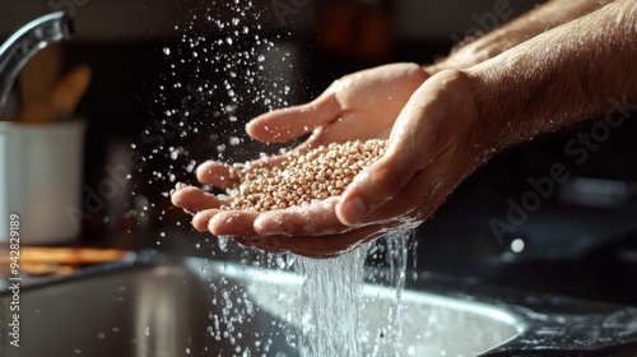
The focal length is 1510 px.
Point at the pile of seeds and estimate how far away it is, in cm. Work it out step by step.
Location: (302, 176)
Endpoints: (222, 207), (384, 149)
Span in pixels = sqrt((384 - 222)^2 + (207 - 149)^2) = 172 px
Physical span: about 9.5 cm
Distance from the camera = focal length * physical span / span in pixels = 1510 * 9.5 / 172 = 83.4 cm
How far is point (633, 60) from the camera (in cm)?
84.5
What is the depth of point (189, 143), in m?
0.931
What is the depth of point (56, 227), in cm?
116.8
